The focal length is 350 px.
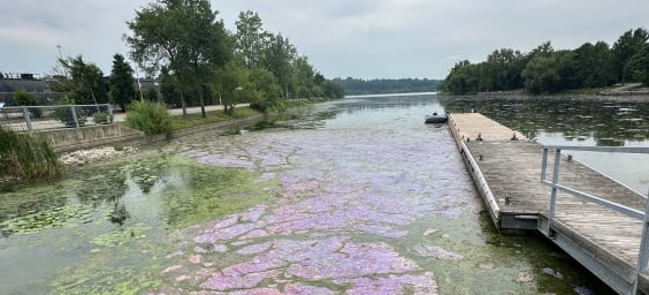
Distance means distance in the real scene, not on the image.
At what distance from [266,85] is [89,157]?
33741 mm

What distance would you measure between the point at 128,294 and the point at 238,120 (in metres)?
32.4

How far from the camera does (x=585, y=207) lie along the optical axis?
5.26m

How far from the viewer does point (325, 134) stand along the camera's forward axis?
2334 centimetres

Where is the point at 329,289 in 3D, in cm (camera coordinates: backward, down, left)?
(-442, 181, -6)

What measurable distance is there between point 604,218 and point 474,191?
3.86 m

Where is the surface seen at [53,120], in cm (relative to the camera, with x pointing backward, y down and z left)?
(-1643, -122, 1257)

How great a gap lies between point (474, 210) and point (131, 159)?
13.8 metres

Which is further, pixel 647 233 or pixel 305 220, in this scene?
pixel 305 220

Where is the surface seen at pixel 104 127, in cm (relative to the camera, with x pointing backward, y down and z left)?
(-1865, -103, 1161)

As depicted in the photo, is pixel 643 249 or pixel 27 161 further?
pixel 27 161

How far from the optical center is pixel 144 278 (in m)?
4.86

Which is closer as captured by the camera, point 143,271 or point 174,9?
point 143,271

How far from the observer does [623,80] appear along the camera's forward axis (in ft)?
221

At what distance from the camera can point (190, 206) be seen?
8180 mm

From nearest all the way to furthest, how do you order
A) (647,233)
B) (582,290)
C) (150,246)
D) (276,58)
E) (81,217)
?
(647,233), (582,290), (150,246), (81,217), (276,58)

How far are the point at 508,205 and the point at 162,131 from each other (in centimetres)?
2217

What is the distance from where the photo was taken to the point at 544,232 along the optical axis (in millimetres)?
5272

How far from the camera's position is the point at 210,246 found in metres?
5.91

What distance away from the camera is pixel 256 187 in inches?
384

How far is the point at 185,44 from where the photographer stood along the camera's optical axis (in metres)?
27.2

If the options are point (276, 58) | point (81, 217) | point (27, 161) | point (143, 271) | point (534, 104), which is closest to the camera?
point (143, 271)

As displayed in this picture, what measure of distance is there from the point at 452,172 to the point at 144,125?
728 inches
